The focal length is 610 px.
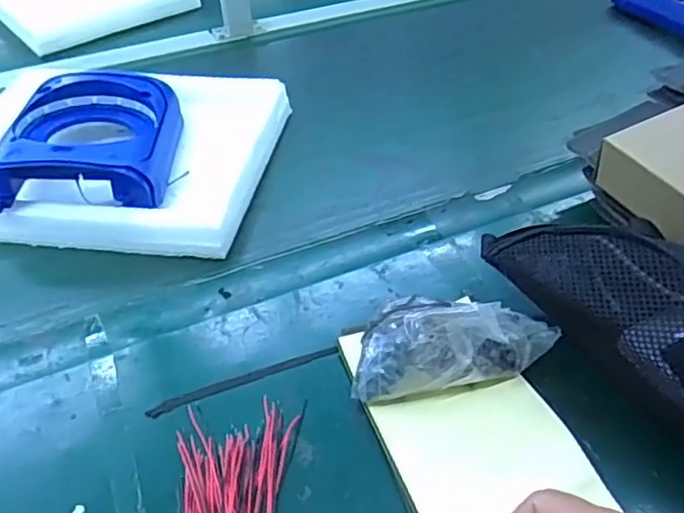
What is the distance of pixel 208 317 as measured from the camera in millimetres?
537

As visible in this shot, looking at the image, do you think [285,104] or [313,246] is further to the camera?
[285,104]

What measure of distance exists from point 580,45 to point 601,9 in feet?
0.25

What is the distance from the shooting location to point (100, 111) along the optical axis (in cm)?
68.2

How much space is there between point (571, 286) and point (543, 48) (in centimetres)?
59.7

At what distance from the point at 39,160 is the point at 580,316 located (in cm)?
49.1

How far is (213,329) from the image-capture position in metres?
0.53

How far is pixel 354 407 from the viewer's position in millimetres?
460

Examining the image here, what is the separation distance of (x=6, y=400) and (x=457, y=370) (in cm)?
34.8

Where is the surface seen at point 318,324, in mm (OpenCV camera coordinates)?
(-20, 58, 527)

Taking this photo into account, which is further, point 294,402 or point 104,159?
point 104,159

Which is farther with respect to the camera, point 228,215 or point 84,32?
point 84,32

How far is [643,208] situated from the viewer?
0.52 meters

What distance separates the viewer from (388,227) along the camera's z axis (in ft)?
1.99

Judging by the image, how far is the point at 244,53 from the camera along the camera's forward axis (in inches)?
36.97

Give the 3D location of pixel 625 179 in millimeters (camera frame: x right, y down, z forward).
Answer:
(245, -66, 529)

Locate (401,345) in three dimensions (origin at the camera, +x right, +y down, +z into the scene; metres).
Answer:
(0.043, 0.064, 0.441)

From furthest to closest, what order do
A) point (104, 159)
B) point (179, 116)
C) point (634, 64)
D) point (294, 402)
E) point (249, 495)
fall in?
point (634, 64) → point (179, 116) → point (104, 159) → point (294, 402) → point (249, 495)

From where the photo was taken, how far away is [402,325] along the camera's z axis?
0.44m

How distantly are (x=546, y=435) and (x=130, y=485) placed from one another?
0.961 feet

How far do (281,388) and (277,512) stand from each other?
0.324 feet

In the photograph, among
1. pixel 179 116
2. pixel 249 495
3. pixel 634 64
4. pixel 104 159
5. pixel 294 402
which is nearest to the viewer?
pixel 249 495

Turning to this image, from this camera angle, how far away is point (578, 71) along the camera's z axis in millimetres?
910
